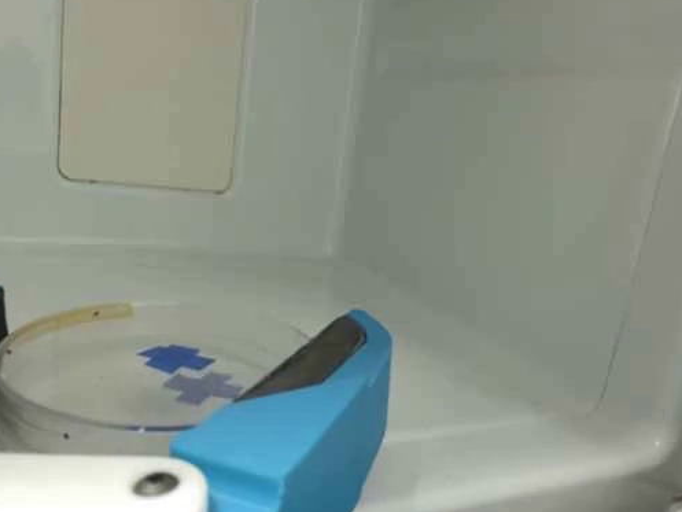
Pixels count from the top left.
Say which is more distant from the camera: the spot at x=179, y=135 or the spot at x=634, y=48.
A) the spot at x=634, y=48
B) the spot at x=179, y=135
B
What's nearer the camera in this picture, the spot at x=592, y=390 or the spot at x=190, y=6?
A) the spot at x=190, y=6
B) the spot at x=592, y=390
B
What is the distance between the camera and the spot at x=574, y=245?
A) 10.9 cm
B) 23.3 cm
B
Work out how far the spot at x=468, y=19 is from the camera's viewpoint.
A) 56.2 cm
B) 28.6 cm
C) 40.1 cm
B
Checking: how far is the spot at x=249, y=83 from my camera right now?
A) 34.2 cm
B) 22.3 cm
A
How far is the spot at x=634, y=48 to the spot at x=468, y=19?
A) 4.5 cm
B) 2.2 cm
C) 19.5 cm
D) 9.4 cm
D
